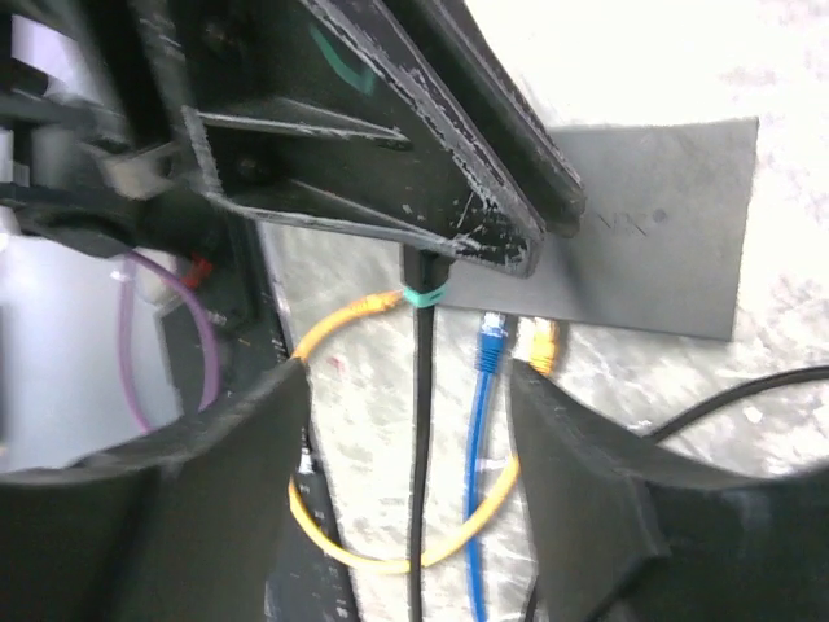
Which horizontal direction in the image must a gripper holding the plug go to deliver it to the switch port, left or right?
Answer: right
Suppose the lens is sharp at the distance of the plug. Is the switch port blurry from being in front of the focus or behind the focus?
Answer: behind the focus
Applying a synthetic depth-of-field filter focused right near the lens, which would lose more detail, the plug or the switch port?
Answer: the switch port
Shifting the plug which way, left or right in the camera view, would widen the horizontal gap between it and the switch port?
Answer: left
